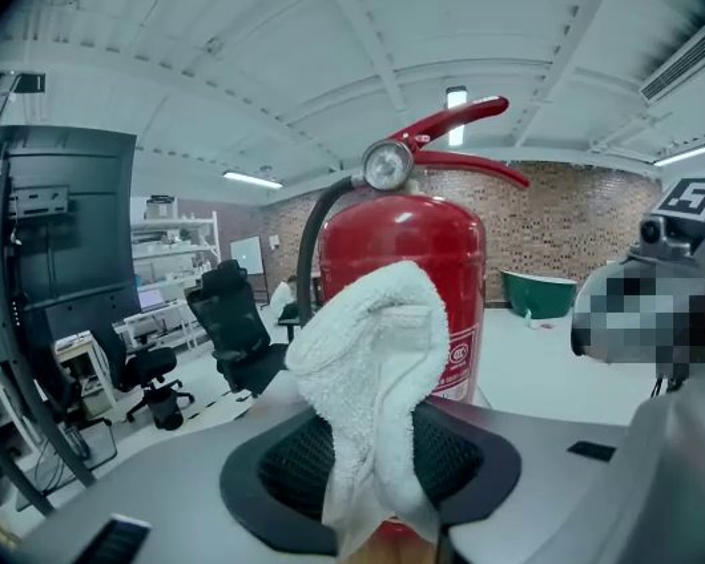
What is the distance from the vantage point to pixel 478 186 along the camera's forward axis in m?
2.74

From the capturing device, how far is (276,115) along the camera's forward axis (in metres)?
2.02

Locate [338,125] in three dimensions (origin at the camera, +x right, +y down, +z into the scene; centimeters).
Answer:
(-22.3, -220.2, 243.7)

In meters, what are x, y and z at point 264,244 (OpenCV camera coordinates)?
(-2.129, -0.918, 4.631)

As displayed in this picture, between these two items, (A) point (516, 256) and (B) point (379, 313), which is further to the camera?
(A) point (516, 256)

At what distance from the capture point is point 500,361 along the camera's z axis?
1554mm

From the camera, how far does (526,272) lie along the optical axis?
2629 mm

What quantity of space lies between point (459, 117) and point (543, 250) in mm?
3823

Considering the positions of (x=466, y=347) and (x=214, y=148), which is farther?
(x=214, y=148)

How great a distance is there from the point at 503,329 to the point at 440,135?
9.456ft

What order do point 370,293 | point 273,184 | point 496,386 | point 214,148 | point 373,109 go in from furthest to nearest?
point 273,184
point 214,148
point 373,109
point 496,386
point 370,293

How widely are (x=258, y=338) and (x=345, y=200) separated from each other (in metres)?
3.06

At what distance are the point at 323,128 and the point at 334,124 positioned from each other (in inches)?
6.94

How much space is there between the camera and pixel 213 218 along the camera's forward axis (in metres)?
2.77

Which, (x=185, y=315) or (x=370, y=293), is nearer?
(x=370, y=293)

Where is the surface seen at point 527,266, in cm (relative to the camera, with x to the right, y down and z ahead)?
(284.6, -27.9, 260.5)

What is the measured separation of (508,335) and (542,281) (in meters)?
0.98

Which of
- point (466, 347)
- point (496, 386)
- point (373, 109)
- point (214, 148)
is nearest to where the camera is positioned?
point (466, 347)

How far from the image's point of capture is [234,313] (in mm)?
1340

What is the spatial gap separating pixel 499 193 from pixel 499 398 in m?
3.02

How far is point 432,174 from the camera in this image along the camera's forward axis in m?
3.00

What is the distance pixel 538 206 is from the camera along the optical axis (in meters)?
2.37

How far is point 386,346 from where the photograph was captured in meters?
0.08
